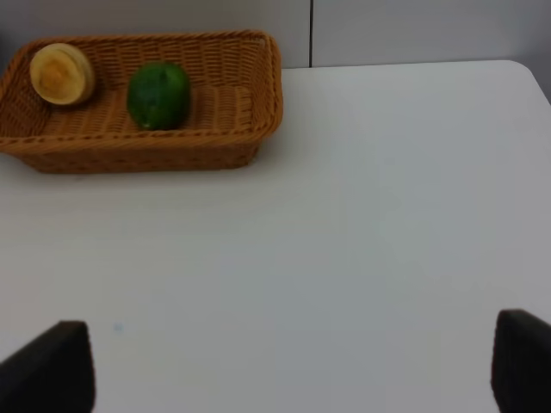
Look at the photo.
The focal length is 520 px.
What's the distance to the spot at pixel 425,68 from the camera position (m)?
Answer: about 0.67 m
What's the distance to the spot at pixel 423,360 from the camera position (m)?
Answer: about 0.40 m
What's the distance to the spot at pixel 20,397 from the camera position (m)?
Answer: about 0.09 m
What's the distance to the spot at pixel 428,206 from the camera position (m)?
Answer: about 0.51 m
What's the distance to the spot at pixel 262,384 from the camera position (m)?
Answer: about 0.39 m
What's the distance to the spot at pixel 407,223 from the camera position (m)?
Answer: about 0.49 m
